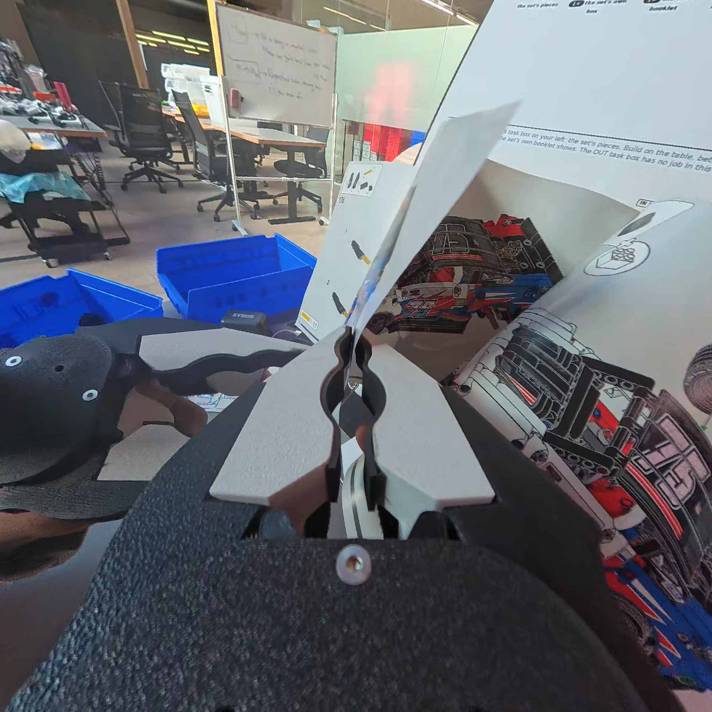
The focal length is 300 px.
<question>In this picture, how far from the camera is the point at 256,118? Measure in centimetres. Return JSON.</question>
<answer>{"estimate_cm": 241.1}</answer>
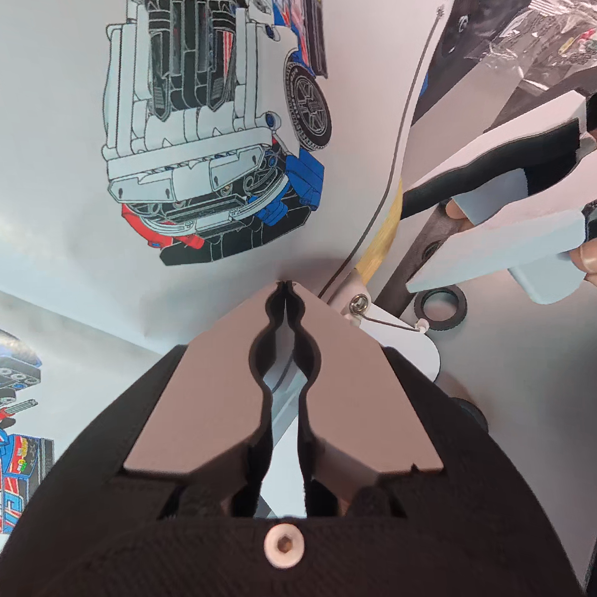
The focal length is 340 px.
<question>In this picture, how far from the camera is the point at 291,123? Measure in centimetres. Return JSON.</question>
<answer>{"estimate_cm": 13.8}</answer>
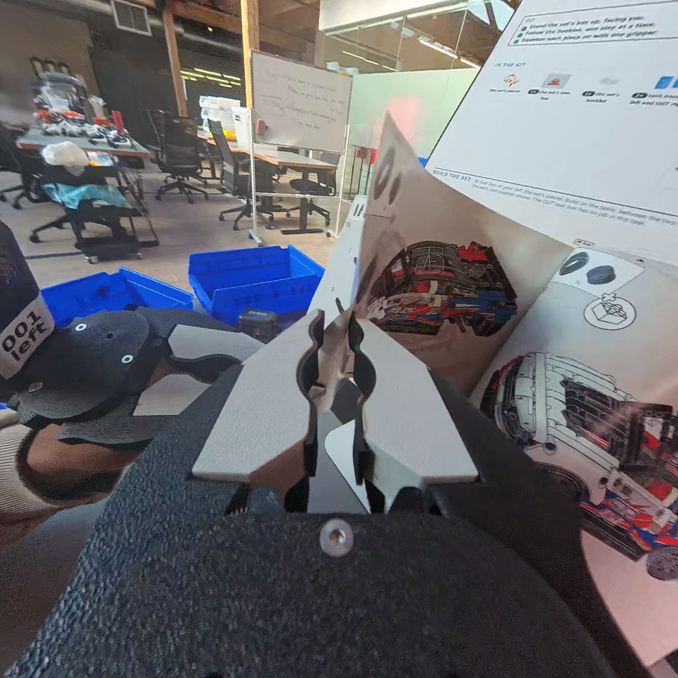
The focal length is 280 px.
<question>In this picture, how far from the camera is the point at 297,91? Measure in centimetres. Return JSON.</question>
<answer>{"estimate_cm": 246.5}</answer>
